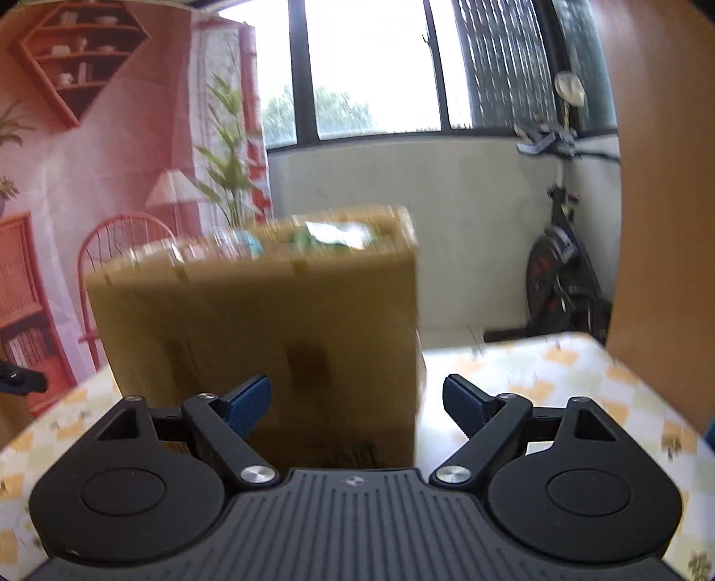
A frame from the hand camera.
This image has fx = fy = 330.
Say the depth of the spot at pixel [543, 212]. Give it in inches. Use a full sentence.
Along the camera's viewing axis, the spot at pixel [543, 212] is 61.0 in out.

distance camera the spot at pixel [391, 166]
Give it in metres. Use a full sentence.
The camera is separated from the spot at pixel [391, 166] by 1.615 m.

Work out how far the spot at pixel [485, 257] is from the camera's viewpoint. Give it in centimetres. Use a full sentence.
Along the camera's viewing axis, the spot at pixel [485, 257] is 169.3 cm out.

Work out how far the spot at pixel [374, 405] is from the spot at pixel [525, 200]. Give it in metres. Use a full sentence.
The 3D distance between the spot at pixel [374, 405] and the spot at pixel [525, 200] comes to 1.693 m.

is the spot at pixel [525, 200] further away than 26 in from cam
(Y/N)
Y.

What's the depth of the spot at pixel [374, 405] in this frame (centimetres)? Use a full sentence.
From where the picture was taken, the spot at pixel [374, 405] is about 23.8 cm away.

